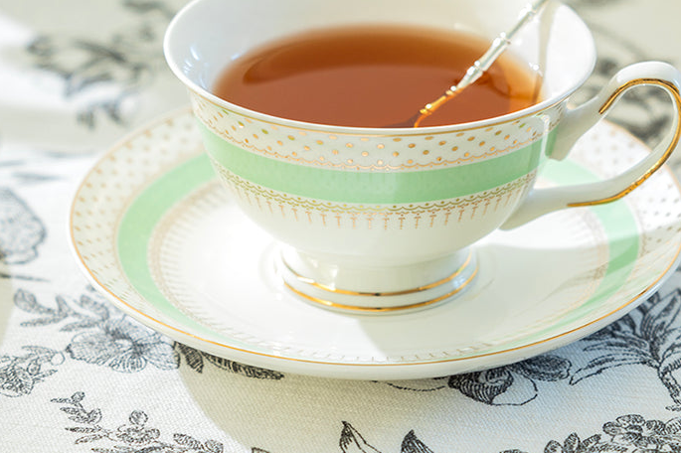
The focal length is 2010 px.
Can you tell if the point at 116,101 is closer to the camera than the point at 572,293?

No

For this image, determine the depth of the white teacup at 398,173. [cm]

Around 45.5cm

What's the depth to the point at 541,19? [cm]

Around 50.0cm

